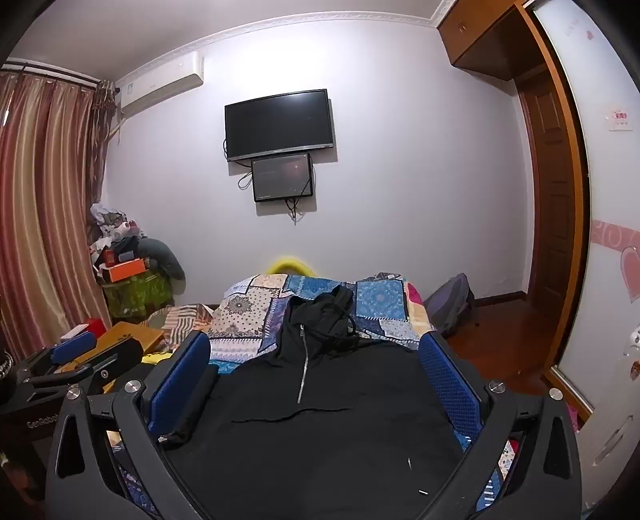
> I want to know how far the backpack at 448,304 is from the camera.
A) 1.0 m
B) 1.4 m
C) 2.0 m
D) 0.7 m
B)
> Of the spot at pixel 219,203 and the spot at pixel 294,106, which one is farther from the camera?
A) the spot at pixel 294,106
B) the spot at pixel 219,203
B)
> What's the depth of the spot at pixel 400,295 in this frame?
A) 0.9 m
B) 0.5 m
A)
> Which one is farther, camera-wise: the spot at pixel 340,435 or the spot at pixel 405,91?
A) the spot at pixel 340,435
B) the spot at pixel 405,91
B)
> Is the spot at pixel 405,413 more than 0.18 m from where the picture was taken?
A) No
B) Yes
B)
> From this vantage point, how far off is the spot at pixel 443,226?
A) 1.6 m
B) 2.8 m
A)
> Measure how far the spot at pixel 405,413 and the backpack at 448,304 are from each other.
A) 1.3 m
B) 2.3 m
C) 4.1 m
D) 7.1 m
A)
